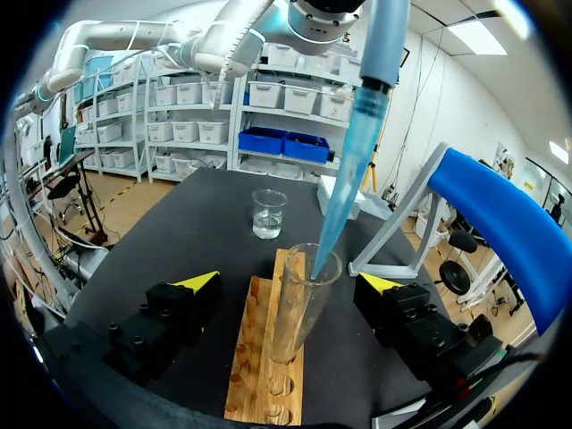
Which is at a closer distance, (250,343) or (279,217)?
(250,343)

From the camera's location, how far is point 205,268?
286 mm

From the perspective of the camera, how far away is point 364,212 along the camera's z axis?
53.5 centimetres

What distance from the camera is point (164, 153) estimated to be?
2015mm

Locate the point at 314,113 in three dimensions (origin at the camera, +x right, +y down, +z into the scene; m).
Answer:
(0.222, -0.874, 1.570)

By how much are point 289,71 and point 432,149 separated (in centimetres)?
219.6

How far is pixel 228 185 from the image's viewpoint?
552 millimetres

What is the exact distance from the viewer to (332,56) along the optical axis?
123.7cm

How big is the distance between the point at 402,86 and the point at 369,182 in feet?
4.59

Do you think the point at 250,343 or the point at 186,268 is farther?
the point at 186,268

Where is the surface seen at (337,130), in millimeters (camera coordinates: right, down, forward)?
(564, -941, 2060)

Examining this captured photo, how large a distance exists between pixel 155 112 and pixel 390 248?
291.9 cm

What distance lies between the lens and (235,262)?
31.3 centimetres

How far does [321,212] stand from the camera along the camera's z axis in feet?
1.66

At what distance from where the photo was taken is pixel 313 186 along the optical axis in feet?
2.10

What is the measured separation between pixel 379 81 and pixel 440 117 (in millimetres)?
2971

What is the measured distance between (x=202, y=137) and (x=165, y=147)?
0.80m

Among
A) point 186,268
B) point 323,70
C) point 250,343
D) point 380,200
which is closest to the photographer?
point 250,343

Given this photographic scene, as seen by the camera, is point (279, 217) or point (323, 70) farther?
point (323, 70)

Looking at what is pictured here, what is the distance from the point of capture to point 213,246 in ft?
1.10

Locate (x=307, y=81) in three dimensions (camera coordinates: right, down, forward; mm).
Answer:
(182, -1366, 1688)

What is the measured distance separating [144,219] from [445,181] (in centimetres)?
57.2

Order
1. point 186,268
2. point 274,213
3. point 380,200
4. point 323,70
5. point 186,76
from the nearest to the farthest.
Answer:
point 186,268, point 274,213, point 380,200, point 323,70, point 186,76
